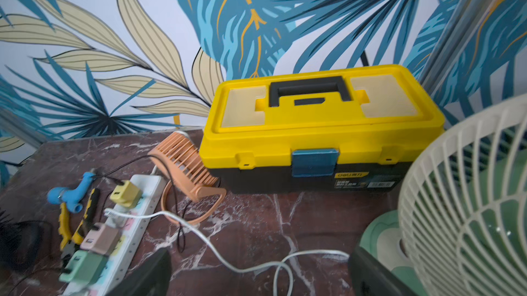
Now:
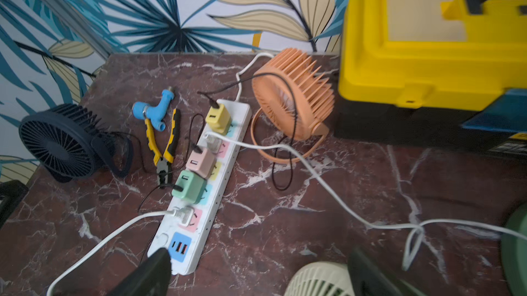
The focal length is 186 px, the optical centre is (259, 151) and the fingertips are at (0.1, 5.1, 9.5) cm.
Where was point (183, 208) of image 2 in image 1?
[76, 292]
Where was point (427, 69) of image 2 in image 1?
[244, 144]
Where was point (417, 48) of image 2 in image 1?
[234, 132]
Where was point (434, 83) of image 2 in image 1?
[252, 151]
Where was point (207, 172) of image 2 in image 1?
[108, 248]
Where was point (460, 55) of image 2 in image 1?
[257, 134]
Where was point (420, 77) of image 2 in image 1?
[244, 148]
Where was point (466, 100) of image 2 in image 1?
[277, 160]
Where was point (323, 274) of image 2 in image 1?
out of view
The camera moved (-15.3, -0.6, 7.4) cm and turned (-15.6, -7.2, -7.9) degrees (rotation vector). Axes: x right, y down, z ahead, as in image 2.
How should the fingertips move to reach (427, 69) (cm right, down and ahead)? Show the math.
In image 1: (244, 144)
Lens distortion: small
Corrected for the turn = (244, 144) rotated by (15.6, 7.2, 7.9) degrees = (272, 91)
Parallax in x = 272 - 427 = -155 px
Pixels from centre = 272 - 259 = 13 px
Depth = (focal length · move right - pixels from centre · move ahead) / parallax = (186 · (-15.3) - 13 · 7.4) / (-155) = (-2845.8 - 96.2) / (-155) = -2942 / (-155) = 19.0 cm
Right of the camera ≈ 17.3 cm
Down from the camera ≈ -7.9 cm
Offset = (right, down, depth) - fingertips = (17.3, -7.9, 19.0) - (0.1, 5.1, 9.5) = (17.2, -13.0, 9.5) cm
Would the fingertips close on that exact spot? no
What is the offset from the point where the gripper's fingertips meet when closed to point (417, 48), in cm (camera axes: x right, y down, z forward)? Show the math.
In image 1: (234, 132)
Lens distortion: small
Corrected for the turn = (234, 132) rotated by (15.6, 7.2, 7.9) degrees = (263, 77)
Parallax in x = 263 - 417 = -154 px
Pixels from centre = 263 - 259 = 4 px
Depth = (focal length · move right - pixels from centre · move ahead) / parallax = (186 · (-15.3) - 4 · 7.4) / (-154) = (-2845.8 - 29.6) / (-154) = -2875.4 / (-154) = 18.7 cm
Right of the camera ≈ 16.0 cm
Down from the camera ≈ -9.7 cm
Offset = (right, down, depth) - fingertips = (16.0, -9.7, 18.7) - (0.1, 5.1, 9.5) = (15.9, -14.8, 9.2) cm
Would the fingertips close on that exact spot? no
